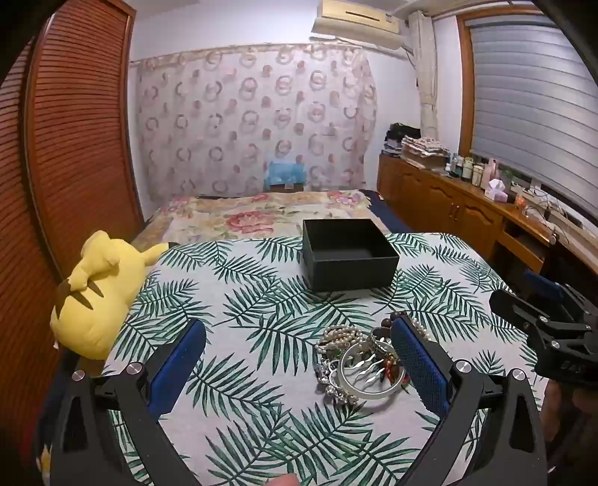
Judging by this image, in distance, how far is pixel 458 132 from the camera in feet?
4.751

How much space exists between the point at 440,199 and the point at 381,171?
3.065 ft

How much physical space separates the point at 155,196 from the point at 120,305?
1914mm

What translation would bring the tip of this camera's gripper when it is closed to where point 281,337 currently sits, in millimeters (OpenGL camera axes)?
(-20, -65, -133)

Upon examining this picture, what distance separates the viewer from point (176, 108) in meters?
1.564

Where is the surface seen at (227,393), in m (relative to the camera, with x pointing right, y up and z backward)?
(-0.074, -0.143, -0.197)

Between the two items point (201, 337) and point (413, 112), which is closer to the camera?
point (201, 337)

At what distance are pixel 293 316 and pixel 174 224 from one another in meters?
1.063

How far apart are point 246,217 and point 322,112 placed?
1.367m

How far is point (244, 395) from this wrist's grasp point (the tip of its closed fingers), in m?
0.138

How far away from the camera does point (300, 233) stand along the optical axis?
43.13 inches

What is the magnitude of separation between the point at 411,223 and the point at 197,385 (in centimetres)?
196.6

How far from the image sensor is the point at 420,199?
1.628m

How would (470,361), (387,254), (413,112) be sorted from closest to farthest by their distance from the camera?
(470,361)
(387,254)
(413,112)

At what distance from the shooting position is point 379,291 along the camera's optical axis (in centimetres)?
33.1

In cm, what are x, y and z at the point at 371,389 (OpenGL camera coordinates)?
(7.6, -14.2, -20.4)

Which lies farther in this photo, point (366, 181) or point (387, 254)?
point (366, 181)

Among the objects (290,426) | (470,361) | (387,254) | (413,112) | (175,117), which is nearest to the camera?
(290,426)

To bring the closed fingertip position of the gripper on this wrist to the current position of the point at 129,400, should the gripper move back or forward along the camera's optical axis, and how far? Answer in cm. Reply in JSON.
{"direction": "back", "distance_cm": 8.5}

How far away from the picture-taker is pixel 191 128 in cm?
169.8

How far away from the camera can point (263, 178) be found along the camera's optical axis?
6.897ft

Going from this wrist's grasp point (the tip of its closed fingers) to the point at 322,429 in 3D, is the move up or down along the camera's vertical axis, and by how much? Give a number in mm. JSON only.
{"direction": "down", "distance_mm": 129}

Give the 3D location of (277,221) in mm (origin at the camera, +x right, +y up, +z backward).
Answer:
(-112, 175, -1206)

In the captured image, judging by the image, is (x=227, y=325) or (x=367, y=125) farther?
(x=367, y=125)

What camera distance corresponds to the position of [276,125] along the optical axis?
186.3 centimetres

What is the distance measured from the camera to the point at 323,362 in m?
0.226

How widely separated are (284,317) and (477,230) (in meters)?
1.380
